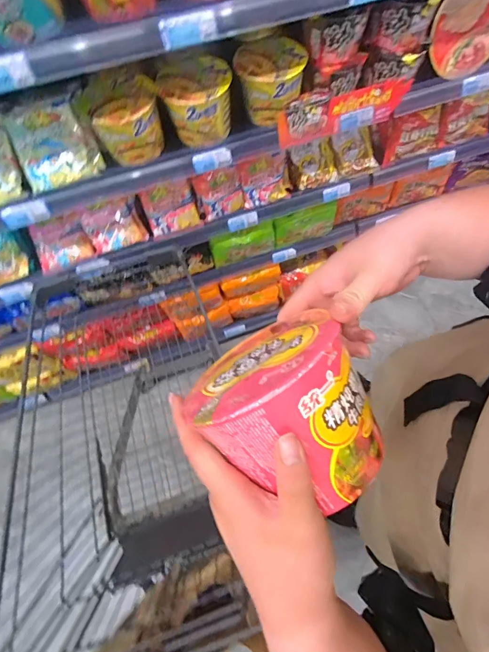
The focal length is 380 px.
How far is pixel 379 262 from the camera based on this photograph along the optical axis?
11.29 inches

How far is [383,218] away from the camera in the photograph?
1.165 meters

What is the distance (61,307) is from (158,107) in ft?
1.953

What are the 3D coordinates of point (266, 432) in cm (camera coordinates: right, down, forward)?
(1.4, 6.5, 24.0)

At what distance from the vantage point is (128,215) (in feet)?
2.984

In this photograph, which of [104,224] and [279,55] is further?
[104,224]

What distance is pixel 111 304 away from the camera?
1.071m

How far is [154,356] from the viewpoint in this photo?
139.9 centimetres

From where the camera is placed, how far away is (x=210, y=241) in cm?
101.2

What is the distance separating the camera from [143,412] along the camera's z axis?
3.433 feet

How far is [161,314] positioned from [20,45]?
2.640ft

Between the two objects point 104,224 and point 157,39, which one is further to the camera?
point 104,224

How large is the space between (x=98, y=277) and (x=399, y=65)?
824 millimetres

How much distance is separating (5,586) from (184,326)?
2.639 ft

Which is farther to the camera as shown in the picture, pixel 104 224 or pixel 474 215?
pixel 104 224

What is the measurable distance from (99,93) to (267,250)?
584 millimetres

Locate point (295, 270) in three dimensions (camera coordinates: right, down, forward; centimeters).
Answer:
(18.6, -20.6, 135.0)

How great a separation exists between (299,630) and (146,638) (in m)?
0.428

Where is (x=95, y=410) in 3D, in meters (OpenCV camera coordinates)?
(-0.384, 0.215, 1.034)

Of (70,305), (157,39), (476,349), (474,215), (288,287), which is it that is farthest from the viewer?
(288,287)

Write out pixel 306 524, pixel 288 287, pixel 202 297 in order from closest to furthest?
pixel 306 524
pixel 202 297
pixel 288 287

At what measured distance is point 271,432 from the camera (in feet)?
0.786

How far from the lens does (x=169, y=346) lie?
137.1 cm
